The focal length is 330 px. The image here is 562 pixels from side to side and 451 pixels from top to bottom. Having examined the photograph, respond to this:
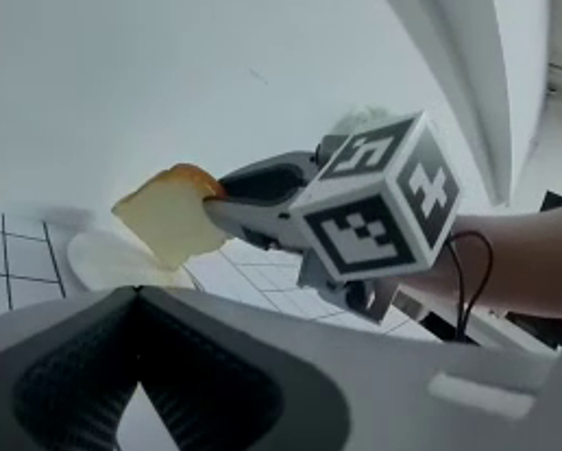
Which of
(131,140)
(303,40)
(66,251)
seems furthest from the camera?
(303,40)

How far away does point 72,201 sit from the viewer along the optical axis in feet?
1.128

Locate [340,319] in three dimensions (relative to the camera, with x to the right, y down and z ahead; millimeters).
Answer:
(101, 153, 589)

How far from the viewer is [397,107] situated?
823 millimetres

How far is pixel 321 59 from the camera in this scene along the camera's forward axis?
1.759 feet

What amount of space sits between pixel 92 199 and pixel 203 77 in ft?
0.707

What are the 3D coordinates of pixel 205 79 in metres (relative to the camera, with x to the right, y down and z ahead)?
(-0.088, -0.186, 0.390)

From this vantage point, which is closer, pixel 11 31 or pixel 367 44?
pixel 11 31

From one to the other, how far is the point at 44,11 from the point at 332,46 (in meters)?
0.470

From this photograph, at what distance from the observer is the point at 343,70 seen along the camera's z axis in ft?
1.947

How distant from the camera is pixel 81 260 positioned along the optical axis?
1.011 ft

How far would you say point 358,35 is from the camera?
0.581 metres

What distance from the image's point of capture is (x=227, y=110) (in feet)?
1.451

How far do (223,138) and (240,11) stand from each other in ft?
0.590

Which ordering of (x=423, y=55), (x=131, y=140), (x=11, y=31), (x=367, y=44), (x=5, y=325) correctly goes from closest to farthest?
(x=5, y=325), (x=11, y=31), (x=131, y=140), (x=367, y=44), (x=423, y=55)

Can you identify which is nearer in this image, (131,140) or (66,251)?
(66,251)

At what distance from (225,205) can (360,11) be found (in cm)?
49.5

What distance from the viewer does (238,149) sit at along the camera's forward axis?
19.55 inches

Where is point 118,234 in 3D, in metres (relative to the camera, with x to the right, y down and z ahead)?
(-0.208, 0.020, 0.406)

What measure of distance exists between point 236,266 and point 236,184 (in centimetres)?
24.4

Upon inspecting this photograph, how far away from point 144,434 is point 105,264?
0.622 ft

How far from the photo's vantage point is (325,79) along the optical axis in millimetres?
569

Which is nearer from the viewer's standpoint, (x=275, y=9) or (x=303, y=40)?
(x=275, y=9)
